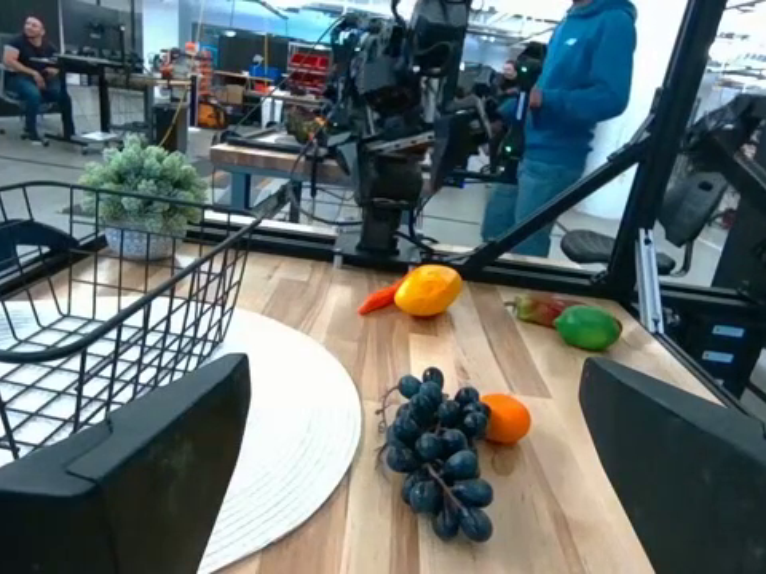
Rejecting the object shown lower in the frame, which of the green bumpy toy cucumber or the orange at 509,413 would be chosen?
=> the green bumpy toy cucumber
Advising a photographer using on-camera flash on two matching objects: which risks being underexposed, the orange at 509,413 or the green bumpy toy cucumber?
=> the green bumpy toy cucumber
